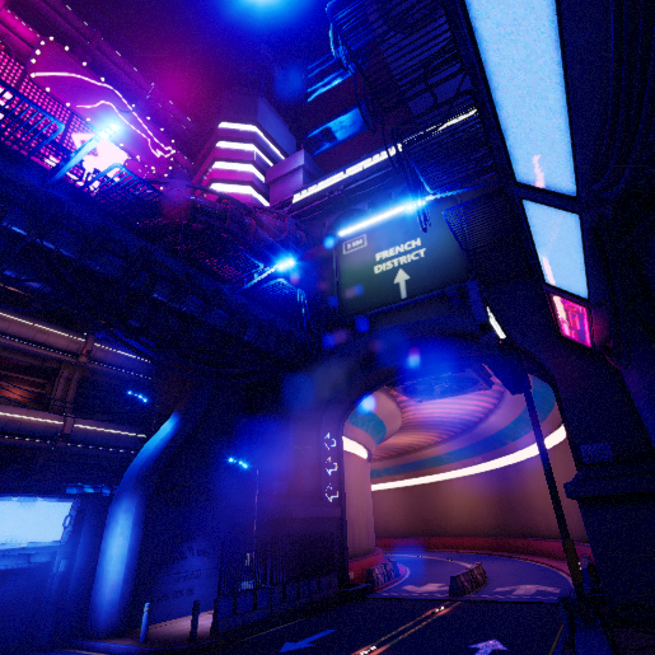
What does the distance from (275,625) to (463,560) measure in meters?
26.5

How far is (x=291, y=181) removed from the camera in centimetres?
3321

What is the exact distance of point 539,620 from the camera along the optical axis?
46.3 ft

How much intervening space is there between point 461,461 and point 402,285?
34928 millimetres

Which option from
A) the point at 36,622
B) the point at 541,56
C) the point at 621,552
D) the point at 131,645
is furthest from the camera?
the point at 36,622

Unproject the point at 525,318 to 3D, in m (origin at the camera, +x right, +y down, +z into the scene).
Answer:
(8.69, -0.41, 17.33)

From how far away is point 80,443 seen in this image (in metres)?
23.1

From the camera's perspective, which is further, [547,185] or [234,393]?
[234,393]

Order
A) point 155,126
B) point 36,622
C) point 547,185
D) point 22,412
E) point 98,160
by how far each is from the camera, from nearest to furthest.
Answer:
point 547,185 → point 36,622 → point 22,412 → point 98,160 → point 155,126

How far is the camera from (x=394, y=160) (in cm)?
2592

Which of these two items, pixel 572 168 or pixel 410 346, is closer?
pixel 572 168

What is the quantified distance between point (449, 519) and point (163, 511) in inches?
1640

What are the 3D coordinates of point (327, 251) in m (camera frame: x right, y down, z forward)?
(0.07, -4.74, 24.88)

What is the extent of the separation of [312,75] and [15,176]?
4975 centimetres

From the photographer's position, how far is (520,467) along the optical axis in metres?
37.6

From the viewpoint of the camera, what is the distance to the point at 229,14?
163ft

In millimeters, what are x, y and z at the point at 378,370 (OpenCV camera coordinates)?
(3027, 2470, 23675)

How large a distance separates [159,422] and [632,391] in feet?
79.5

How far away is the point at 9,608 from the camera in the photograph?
1525 cm

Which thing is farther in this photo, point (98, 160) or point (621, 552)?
point (98, 160)

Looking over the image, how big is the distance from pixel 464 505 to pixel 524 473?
1321 cm

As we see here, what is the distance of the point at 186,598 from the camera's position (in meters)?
18.1

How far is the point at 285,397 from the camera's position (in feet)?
76.0
